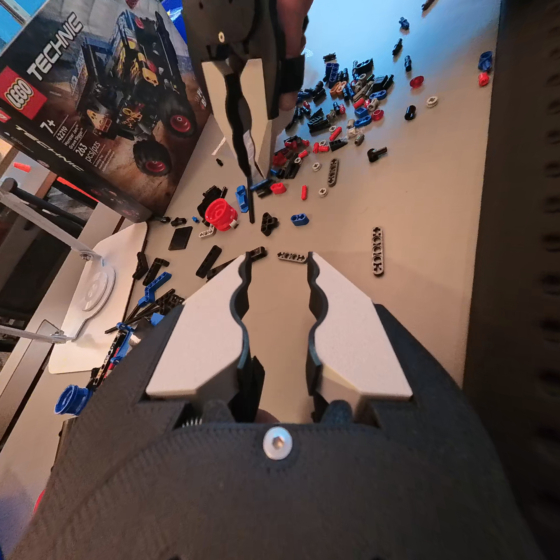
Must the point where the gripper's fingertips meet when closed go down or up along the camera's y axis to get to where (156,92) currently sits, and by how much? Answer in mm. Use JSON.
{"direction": "up", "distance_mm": 246}

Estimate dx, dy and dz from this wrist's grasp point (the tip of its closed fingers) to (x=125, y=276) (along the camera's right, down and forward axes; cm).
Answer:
(-22.2, 1.1, 18.7)

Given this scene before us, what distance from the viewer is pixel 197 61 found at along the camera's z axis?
0.689 ft

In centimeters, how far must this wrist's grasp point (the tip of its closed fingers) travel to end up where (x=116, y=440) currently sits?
11.7

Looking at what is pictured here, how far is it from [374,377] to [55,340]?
418 millimetres

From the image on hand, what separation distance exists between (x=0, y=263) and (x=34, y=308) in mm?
227

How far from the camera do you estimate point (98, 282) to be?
356 millimetres

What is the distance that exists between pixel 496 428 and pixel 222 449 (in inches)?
4.80

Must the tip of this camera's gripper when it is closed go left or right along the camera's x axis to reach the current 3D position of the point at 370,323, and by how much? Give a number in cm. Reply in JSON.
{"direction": "right", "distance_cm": 3.2}

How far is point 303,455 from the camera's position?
47mm

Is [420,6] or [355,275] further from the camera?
[420,6]

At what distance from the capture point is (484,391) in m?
0.109

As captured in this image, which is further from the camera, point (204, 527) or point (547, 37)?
point (547, 37)

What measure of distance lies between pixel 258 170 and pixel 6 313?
1.415 meters

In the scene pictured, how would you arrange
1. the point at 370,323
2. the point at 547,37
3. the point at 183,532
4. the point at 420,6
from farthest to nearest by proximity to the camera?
the point at 420,6, the point at 547,37, the point at 370,323, the point at 183,532

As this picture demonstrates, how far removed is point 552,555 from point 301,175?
0.270m

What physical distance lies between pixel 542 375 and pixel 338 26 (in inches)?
17.21

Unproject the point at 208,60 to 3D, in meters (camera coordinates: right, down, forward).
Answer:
(-0.062, -0.191, 0.205)

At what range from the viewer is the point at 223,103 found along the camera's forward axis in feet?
0.729

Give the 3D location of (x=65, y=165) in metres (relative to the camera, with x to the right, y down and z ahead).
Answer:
(-0.250, -0.134, 0.273)

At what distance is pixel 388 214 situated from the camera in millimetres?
180

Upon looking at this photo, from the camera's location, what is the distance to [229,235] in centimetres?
26.4

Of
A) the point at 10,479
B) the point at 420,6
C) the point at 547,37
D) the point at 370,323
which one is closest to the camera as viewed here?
the point at 370,323

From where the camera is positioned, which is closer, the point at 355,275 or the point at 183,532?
the point at 183,532

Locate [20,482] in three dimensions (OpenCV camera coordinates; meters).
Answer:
(-0.311, 0.243, 0.282)

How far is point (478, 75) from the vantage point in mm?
186

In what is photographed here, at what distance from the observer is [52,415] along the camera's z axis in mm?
302
